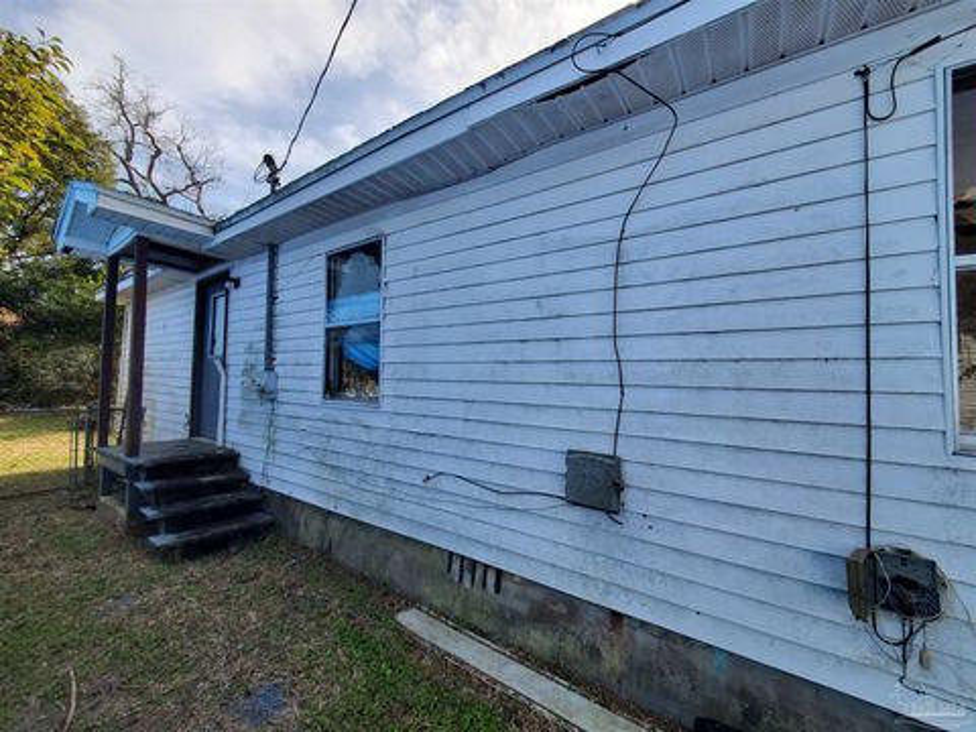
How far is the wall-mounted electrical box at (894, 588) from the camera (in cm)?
176.1
